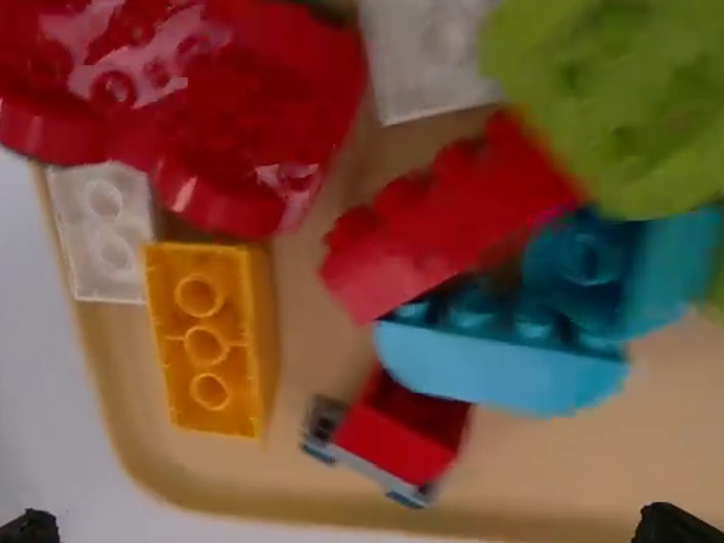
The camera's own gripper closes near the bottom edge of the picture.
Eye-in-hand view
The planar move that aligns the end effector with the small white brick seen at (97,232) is eight centimetres to the left and two centimetres up.
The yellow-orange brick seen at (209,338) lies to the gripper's left.
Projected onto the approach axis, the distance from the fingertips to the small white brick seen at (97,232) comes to eleven centimetres.
